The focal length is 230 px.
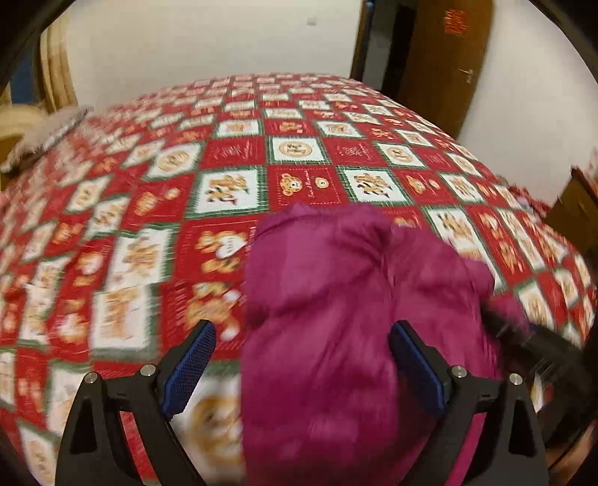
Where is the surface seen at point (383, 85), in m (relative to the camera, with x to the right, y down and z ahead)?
(1.318, -2.902, 2.901)

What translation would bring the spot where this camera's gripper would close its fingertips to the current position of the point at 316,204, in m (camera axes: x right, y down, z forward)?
(0.013, -0.092, 0.099)

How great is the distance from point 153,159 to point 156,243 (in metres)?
0.20

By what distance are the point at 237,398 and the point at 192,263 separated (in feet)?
0.36

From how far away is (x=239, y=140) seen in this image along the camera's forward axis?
1.026 feet

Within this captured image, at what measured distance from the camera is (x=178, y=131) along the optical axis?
1.127ft

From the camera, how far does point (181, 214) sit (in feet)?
0.69

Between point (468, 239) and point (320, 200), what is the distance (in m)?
0.18

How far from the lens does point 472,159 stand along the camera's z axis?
0.41 meters

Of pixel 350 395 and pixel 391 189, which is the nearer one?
pixel 350 395

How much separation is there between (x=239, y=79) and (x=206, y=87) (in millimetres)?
148

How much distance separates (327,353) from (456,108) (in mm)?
2382

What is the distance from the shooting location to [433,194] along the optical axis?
275mm

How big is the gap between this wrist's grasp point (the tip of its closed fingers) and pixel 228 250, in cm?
9.5

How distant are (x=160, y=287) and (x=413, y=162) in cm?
38.2

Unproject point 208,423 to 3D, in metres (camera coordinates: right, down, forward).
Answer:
(-0.057, 0.097, 0.106)

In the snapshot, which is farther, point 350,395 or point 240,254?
point 240,254

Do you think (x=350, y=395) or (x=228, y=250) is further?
(x=228, y=250)

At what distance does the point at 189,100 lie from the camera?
48.0 centimetres

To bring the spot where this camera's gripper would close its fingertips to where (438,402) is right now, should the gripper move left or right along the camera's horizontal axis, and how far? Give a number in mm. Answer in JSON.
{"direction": "right", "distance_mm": 48}

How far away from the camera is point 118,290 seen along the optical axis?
0.15 m

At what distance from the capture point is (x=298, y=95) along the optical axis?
500 mm

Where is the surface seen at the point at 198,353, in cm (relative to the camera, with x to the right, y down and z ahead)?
(-4.7, 4.1, 9.0)

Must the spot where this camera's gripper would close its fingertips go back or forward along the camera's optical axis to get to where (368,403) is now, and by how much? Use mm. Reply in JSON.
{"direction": "back", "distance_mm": 38}

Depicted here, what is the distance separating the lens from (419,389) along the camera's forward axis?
7.6 centimetres

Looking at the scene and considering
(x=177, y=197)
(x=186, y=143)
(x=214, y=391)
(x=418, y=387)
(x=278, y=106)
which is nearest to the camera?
(x=418, y=387)

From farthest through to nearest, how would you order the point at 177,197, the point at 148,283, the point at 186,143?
the point at 186,143 → the point at 177,197 → the point at 148,283
